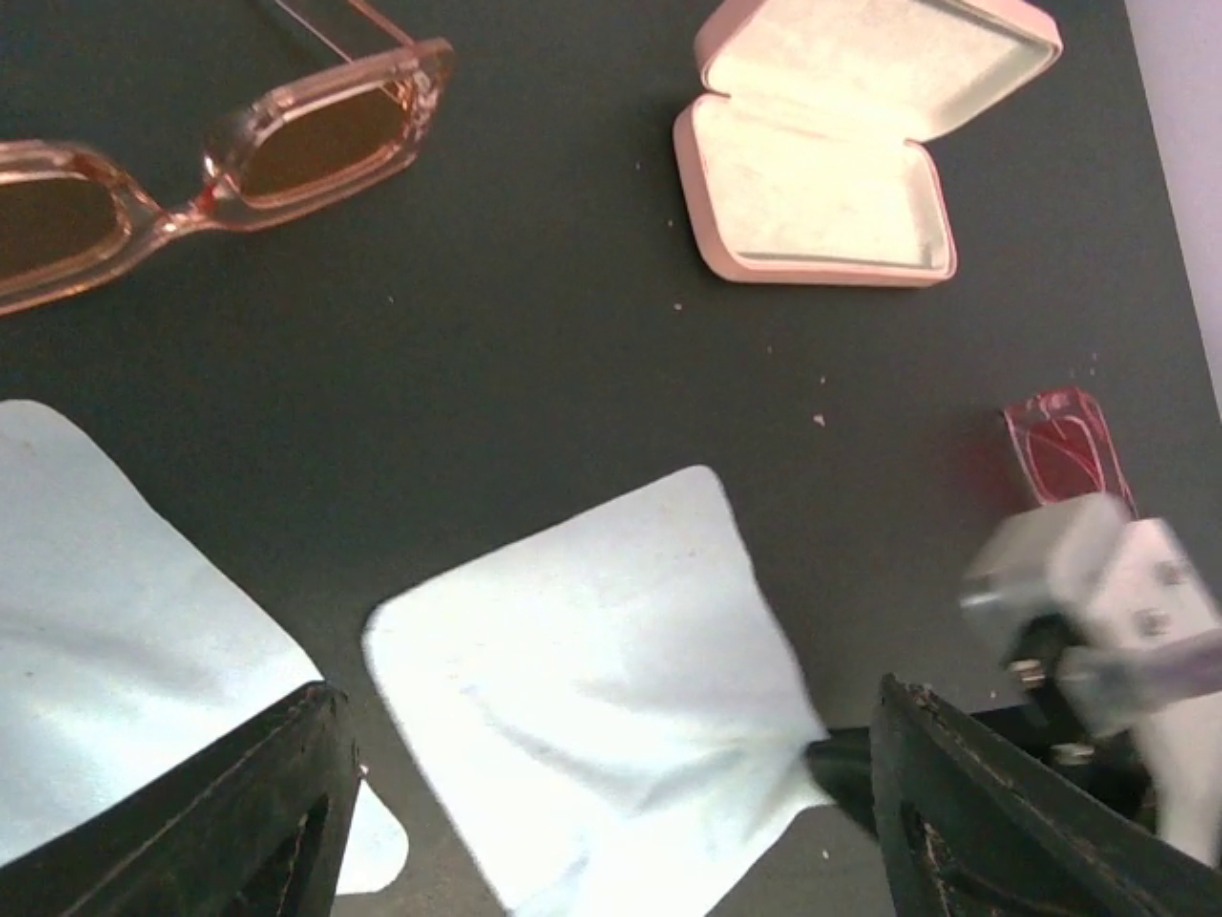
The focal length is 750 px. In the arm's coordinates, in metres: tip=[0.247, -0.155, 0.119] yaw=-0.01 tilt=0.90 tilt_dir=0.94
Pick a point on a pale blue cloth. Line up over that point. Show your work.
Pale blue cloth: at (592, 707)
Where the gripper would land: (349, 689)
Gap right in the image ~ 0.071 m
Gap up in the image ~ -0.006 m
Image right, in the arm's axes = (cos(yaw), sin(yaw)) = (cos(-0.01), sin(-0.01)) = (1.000, -0.010)
Image up, in the arm's axes = (-sin(yaw), cos(yaw)) = (0.010, 1.000)
Move = gap right * image right + gap up * image up = 0.071 * (1.000, -0.010) + (-0.006) * (0.010, 1.000) = (0.071, -0.007) m
New position = tip + move = (0.247, -0.155) + (0.071, -0.007) = (0.318, -0.162) m
Length of the move = sqrt(0.071**2 + (-0.007)**2) = 0.071 m
Lined up to begin with (within 0.02 m)? 0.071 >= 0.02, so no
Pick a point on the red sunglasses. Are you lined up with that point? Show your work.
Red sunglasses: at (1060, 444)
Where the gripper would land: (349, 689)
Gap right in the image ~ 0.337 m
Gap up in the image ~ 0.112 m
Image right, in the arm's axes = (cos(yaw), sin(yaw)) = (cos(-0.01), sin(-0.01)) = (1.000, -0.010)
Image up, in the arm's axes = (-sin(yaw), cos(yaw)) = (0.010, 1.000)
Move = gap right * image right + gap up * image up = 0.337 * (1.000, -0.010) + 0.112 * (0.010, 1.000) = (0.338, 0.109) m
New position = tip + move = (0.247, -0.155) + (0.338, 0.109) = (0.585, -0.046) m
Length of the move = sqrt(0.338**2 + 0.109**2) = 0.355 m
Lined up (within 0.02 m)? 0.355 >= 0.02, so no
